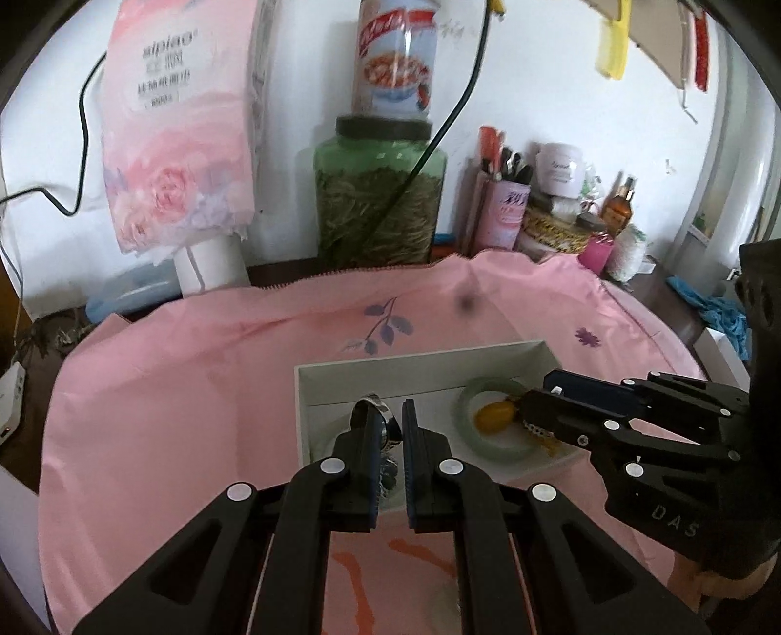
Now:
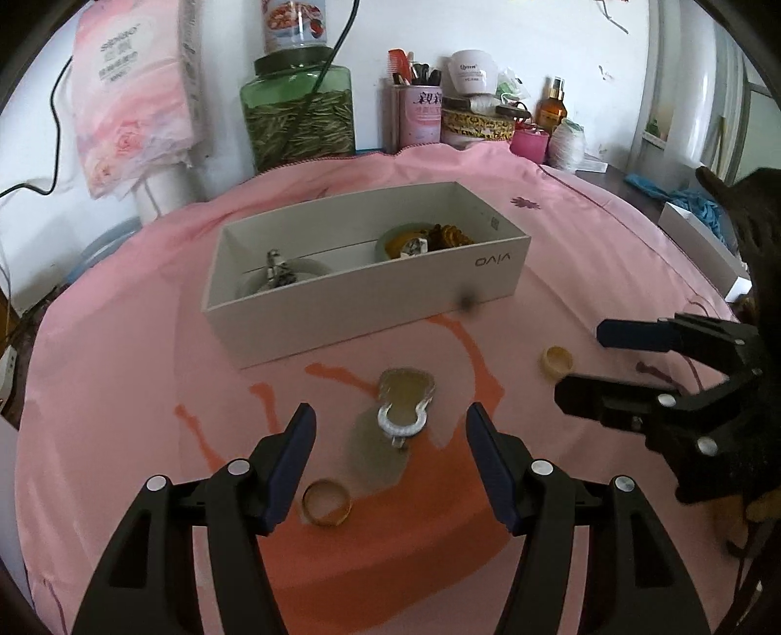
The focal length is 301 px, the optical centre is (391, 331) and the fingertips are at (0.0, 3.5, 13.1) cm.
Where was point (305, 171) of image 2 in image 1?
[383, 282]
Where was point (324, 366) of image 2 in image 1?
[406, 542]
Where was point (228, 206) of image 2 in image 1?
[291, 310]
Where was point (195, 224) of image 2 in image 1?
[250, 321]
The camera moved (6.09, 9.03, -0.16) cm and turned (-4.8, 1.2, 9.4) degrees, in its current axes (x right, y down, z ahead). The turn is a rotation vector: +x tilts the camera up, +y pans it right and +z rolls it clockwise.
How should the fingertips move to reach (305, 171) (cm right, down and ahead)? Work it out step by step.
Same point in image 1: (383, 282)
Lens distortion: too large to triangulate
Depth: about 24.6 cm
Right of the camera: about -8.2 cm
Down from the camera: about -15.1 cm
From the fingertips = (right, down, depth) - fingertips = (-8.2, -15.1, 24.6) - (0.0, 3.5, 13.1) = (-8.2, -18.6, 11.5) cm
Between the fingers? no
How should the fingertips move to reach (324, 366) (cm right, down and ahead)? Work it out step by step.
Same point in image 1: (406, 542)
Lens distortion: too large to triangulate
Depth: about 15.7 cm
Right of the camera = (x - centre x) * depth / focal length = (324 - 391) * 15.7 / 301 = -3.5 cm
Down from the camera = (y - centre y) * depth / focal length = (366 - 331) * 15.7 / 301 = 1.8 cm
From the fingertips = (right, down, depth) - fingertips = (-3.5, 1.8, 15.7) - (0.0, 3.5, 13.1) = (-3.5, -1.7, 2.6) cm
Between the fingers? no
